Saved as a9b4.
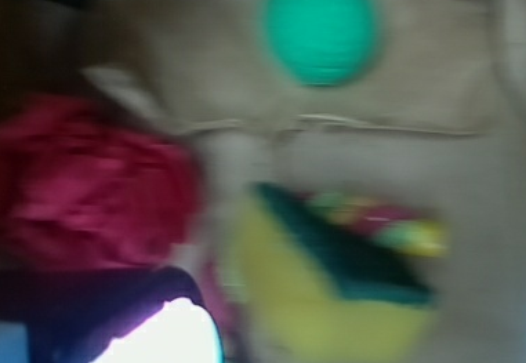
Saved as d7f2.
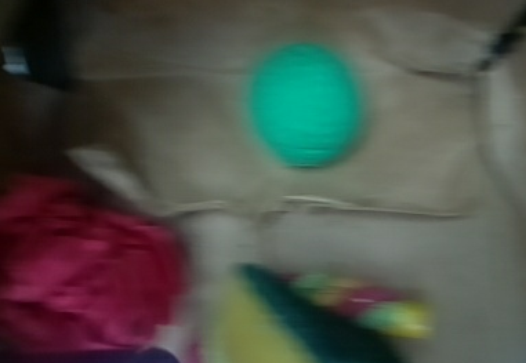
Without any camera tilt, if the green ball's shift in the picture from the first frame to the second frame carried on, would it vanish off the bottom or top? bottom
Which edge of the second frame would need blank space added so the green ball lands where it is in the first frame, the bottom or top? bottom
